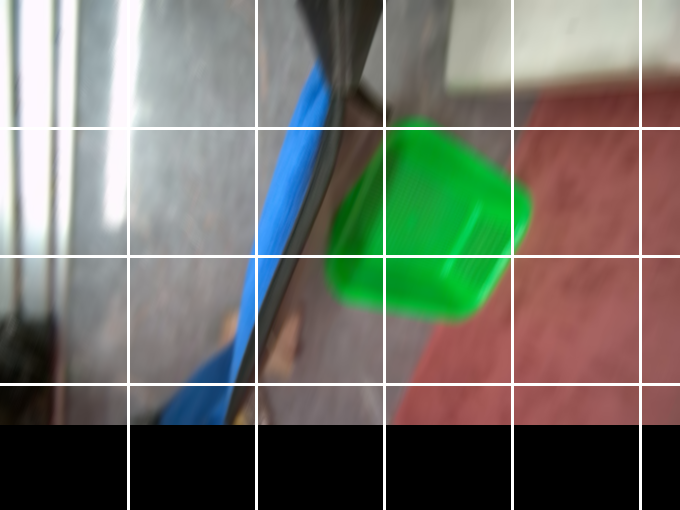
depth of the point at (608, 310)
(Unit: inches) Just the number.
14.9

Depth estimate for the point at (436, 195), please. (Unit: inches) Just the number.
18.9

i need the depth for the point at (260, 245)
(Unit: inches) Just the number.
4.9

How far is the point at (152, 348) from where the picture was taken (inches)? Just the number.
15.1

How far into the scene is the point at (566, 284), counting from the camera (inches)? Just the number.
17.0

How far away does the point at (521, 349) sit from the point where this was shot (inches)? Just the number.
18.7

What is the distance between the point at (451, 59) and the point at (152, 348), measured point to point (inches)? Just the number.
25.8

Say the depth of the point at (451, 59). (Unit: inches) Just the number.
15.3

